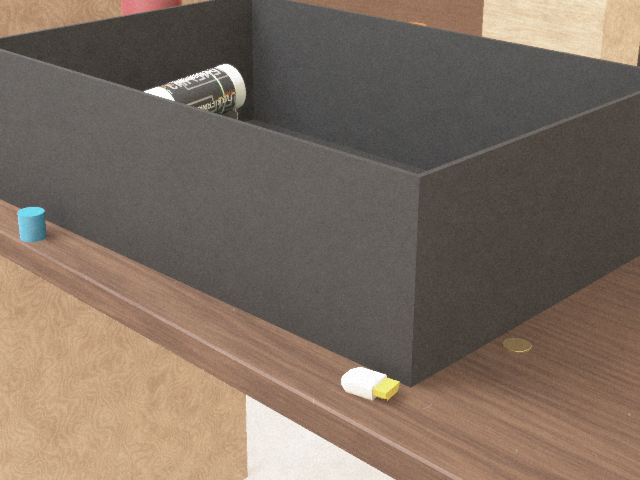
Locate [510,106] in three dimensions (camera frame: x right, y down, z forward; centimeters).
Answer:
(20.4, -14.3, 119.4)

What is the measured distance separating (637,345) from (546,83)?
34.8cm

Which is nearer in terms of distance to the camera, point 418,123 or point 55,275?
point 55,275

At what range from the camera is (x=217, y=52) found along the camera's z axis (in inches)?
55.49

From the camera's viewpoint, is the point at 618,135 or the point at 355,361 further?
the point at 618,135

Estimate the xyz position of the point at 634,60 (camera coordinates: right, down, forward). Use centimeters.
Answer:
(90.4, -51.6, 320.1)

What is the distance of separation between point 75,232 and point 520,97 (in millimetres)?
486

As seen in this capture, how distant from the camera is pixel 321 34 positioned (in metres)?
1.359

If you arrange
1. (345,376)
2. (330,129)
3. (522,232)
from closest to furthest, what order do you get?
(345,376) < (522,232) < (330,129)

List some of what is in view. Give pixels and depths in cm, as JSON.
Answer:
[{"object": "plug", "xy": [369, 384], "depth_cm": 82.8}]

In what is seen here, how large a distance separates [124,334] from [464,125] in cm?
74.8

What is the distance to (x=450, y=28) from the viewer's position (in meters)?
4.347

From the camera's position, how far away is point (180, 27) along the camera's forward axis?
1355 millimetres

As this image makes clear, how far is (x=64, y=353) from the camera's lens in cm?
168.3

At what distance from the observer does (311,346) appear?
909mm

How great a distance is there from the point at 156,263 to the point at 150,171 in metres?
0.091

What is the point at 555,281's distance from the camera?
97.2 centimetres

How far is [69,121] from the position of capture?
1077 millimetres
